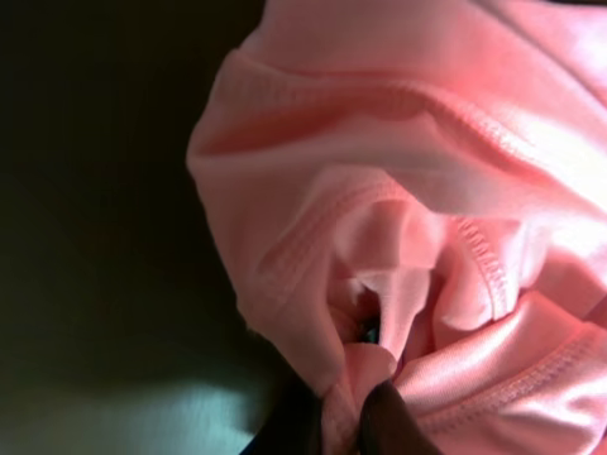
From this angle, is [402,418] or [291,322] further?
[291,322]

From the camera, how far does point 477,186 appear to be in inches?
4.21

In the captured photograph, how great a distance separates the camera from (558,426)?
0.128 m

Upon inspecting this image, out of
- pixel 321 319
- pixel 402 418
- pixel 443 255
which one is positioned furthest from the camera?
pixel 443 255

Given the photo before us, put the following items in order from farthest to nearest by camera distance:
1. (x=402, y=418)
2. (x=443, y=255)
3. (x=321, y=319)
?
(x=443, y=255)
(x=321, y=319)
(x=402, y=418)

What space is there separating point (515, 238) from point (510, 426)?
0.063 metres

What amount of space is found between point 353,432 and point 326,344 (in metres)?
0.018

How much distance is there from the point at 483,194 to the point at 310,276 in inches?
2.12

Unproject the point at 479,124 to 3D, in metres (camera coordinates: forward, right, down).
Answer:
(0.106, 0.047, -0.028)

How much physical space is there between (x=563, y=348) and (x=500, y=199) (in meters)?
0.055

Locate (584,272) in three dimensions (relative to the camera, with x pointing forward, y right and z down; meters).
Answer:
(0.124, 0.091, 0.014)

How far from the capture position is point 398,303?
0.104 meters

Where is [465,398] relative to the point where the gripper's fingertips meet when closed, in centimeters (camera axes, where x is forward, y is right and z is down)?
(2.3, 4.1, 1.7)

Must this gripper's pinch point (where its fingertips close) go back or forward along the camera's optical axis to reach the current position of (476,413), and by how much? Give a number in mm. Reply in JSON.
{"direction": "forward", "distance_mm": 26}

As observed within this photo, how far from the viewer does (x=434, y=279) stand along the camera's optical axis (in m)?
0.109

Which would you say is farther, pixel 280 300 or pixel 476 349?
pixel 476 349

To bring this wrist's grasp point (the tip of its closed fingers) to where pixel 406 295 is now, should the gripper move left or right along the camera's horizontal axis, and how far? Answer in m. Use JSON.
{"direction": "right", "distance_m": 0.019}

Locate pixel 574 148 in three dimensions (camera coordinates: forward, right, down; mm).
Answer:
(114, 80, -23)

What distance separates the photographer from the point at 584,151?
115 mm

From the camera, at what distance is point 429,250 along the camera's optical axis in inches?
4.17

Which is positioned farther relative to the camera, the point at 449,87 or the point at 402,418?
the point at 449,87

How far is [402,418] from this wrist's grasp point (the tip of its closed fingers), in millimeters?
35

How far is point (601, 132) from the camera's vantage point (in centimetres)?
11.4

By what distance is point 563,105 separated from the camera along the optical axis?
110 mm

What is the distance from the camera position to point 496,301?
0.112m

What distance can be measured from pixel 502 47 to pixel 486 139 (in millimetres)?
24

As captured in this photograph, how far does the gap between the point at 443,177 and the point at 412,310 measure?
36 millimetres
